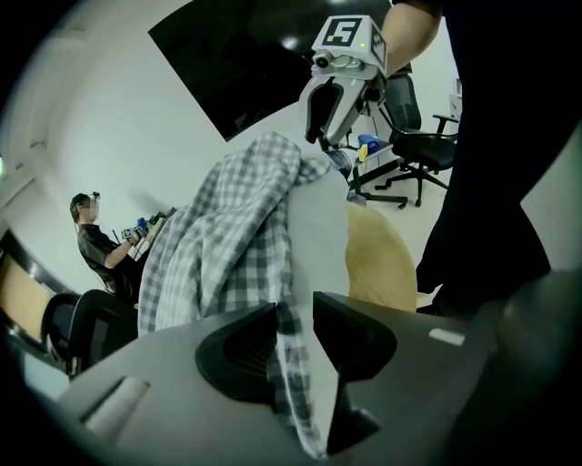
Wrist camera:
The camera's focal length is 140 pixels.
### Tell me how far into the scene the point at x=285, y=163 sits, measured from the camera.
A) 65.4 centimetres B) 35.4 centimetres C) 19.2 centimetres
C

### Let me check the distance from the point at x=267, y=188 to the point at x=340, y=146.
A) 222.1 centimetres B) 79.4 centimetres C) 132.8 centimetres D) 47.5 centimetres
B

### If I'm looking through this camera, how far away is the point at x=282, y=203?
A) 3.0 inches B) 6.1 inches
B

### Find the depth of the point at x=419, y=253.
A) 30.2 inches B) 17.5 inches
A

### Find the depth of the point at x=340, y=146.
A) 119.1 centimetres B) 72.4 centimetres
B

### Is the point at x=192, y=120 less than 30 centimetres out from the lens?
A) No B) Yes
A

